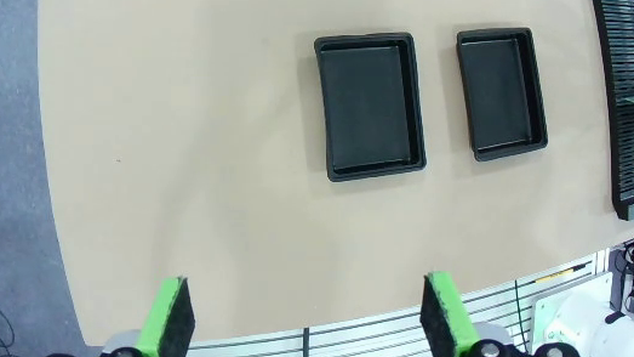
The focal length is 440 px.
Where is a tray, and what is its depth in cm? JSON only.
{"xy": [367, 71], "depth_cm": 59.9}
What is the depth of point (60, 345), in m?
1.414
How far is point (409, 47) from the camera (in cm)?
58.0
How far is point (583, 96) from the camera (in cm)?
65.7
